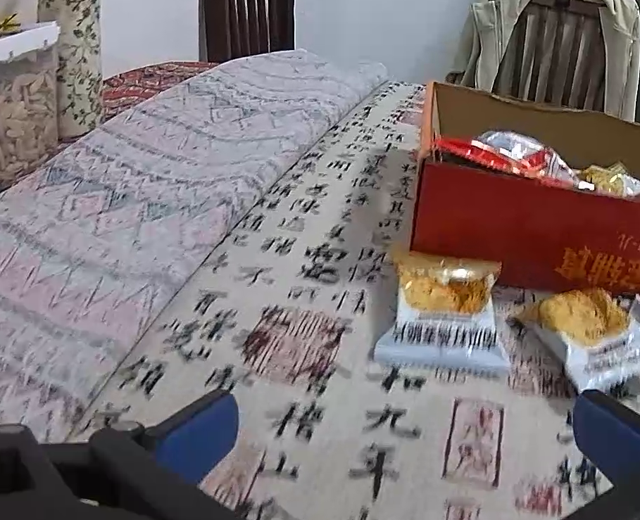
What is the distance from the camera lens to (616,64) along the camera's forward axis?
1.218 m

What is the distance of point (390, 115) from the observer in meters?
0.588

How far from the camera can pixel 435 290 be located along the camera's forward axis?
0.260 metres

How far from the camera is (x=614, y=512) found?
0.199 ft

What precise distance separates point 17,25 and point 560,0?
4.527ft

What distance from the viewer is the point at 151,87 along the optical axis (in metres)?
0.664

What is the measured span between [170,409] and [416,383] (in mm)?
108

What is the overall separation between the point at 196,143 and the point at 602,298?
0.349 meters

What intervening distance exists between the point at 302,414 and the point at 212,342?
0.061m

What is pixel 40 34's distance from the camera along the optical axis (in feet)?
1.201

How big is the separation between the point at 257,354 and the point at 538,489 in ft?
0.448

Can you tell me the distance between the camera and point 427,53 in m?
1.860

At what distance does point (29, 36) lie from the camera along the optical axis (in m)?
0.354

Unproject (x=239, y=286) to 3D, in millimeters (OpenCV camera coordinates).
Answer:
(-44, 14, 288)

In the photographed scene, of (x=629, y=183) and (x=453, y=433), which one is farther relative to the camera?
(x=629, y=183)

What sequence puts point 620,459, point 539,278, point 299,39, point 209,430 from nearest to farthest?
point 620,459
point 209,430
point 539,278
point 299,39

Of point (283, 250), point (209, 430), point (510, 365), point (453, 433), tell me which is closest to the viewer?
point (209, 430)

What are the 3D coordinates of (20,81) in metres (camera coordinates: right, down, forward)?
(-0.254, -0.145, 0.369)

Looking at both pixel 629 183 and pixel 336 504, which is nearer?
pixel 336 504

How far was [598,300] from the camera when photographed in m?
0.244

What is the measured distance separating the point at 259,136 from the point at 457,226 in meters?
0.233

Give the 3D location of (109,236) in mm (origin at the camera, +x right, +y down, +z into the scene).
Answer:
(-135, -15, 317)

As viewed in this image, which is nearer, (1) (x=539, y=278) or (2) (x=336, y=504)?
(2) (x=336, y=504)
